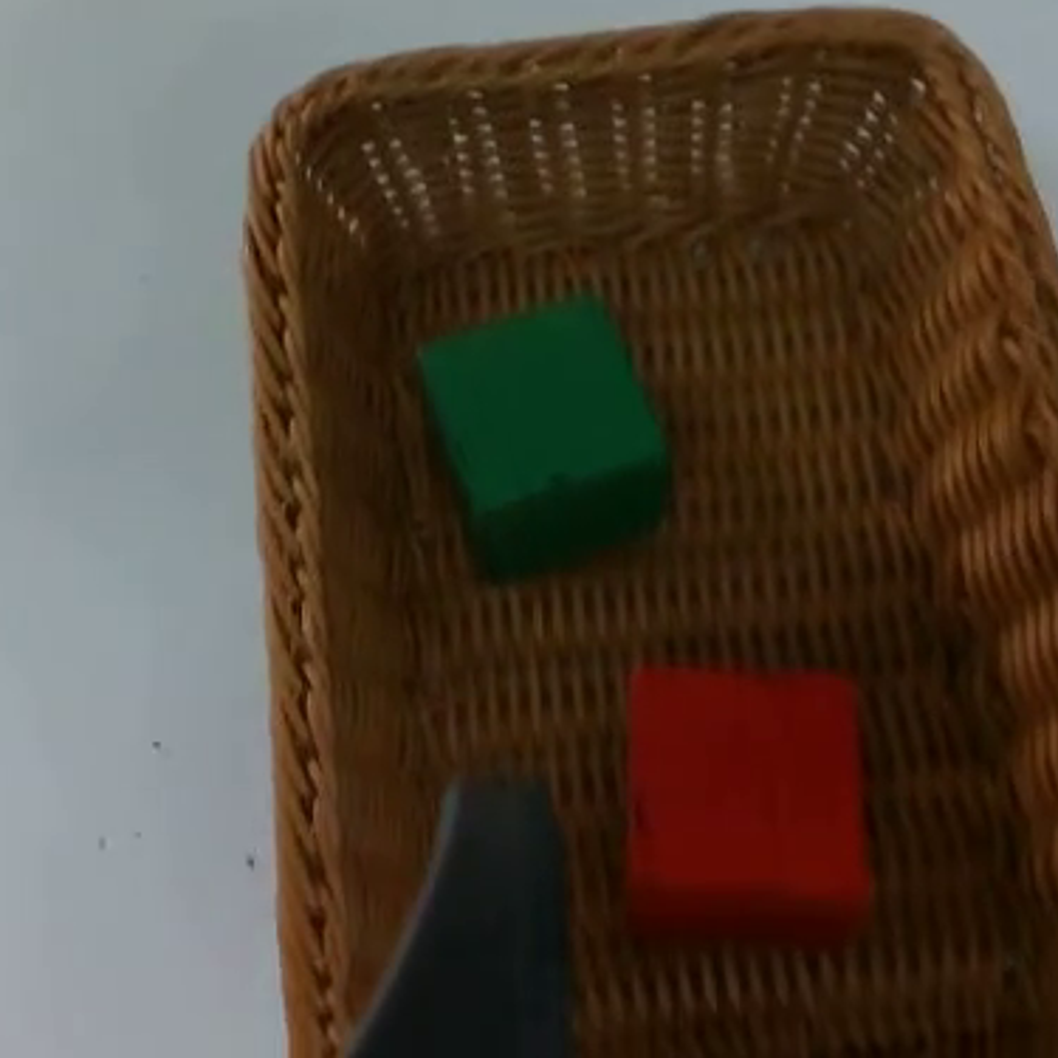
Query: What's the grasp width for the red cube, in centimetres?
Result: 4.8
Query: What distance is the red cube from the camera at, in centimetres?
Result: 36.2
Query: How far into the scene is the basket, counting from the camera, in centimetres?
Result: 45.7
